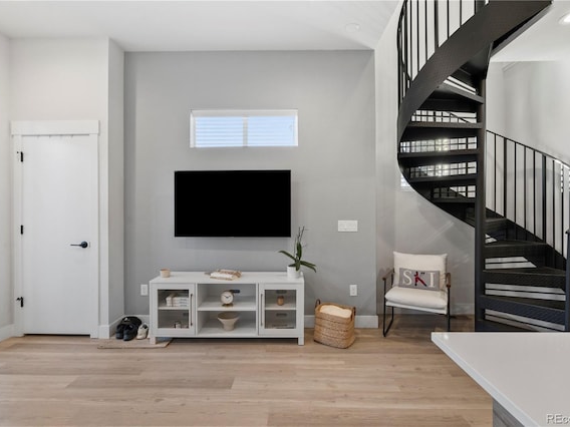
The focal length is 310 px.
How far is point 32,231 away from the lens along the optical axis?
3.25 m

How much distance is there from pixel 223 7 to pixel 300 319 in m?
2.95

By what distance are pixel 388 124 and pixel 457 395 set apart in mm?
2904

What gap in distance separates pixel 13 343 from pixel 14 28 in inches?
121

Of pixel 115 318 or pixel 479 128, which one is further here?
pixel 115 318

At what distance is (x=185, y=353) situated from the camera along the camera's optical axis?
288 centimetres

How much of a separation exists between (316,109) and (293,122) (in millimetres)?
292

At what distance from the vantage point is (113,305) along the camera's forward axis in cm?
332

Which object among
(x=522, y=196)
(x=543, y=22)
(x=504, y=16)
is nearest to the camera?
(x=504, y=16)

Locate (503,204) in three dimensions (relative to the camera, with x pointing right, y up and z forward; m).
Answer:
(2.68, 0.10, 3.81)

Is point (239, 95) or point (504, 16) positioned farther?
point (239, 95)

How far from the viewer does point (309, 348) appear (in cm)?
295

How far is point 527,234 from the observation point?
3486 millimetres

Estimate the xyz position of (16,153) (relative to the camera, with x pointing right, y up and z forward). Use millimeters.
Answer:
(-2735, 607, 3242)

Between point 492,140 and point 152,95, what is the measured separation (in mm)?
4089

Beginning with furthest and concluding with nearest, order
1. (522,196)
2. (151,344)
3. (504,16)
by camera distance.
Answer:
1. (522,196)
2. (151,344)
3. (504,16)

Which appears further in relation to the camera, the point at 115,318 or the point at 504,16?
the point at 115,318

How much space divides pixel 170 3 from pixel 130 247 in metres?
2.44

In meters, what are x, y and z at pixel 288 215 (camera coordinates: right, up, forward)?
(0.04, -0.02, 3.33)

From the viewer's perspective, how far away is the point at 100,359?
2.79 metres

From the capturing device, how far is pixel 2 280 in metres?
3.17

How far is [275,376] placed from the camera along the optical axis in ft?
8.03

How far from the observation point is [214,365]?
2.64 m
